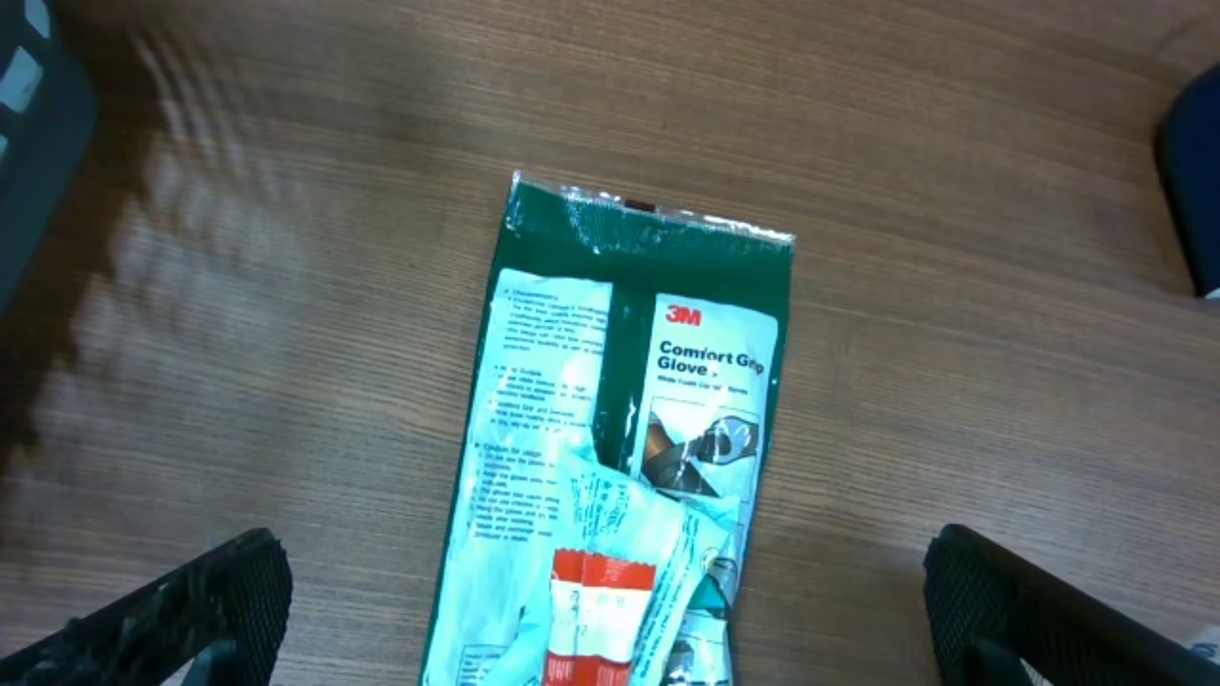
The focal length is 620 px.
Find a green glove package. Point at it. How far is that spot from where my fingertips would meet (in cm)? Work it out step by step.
Where the fingertips would meet: at (607, 563), depth ≈ 9.5 cm
Green glove package: at (624, 387), depth ≈ 26.8 cm
Ahead = object depth - fingertip depth = 26.8 - 9.5 = 17.3 cm
Right of the fingertips ≈ 0.5 cm
Down from the fingertips ≈ -1.5 cm
Total distance = √(ahead² + right² + down²) = √(17.3² + 0.5² + (-1.5)²) = 17.4 cm
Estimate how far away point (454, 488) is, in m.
0.26
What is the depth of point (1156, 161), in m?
0.35
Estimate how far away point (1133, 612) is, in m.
0.30
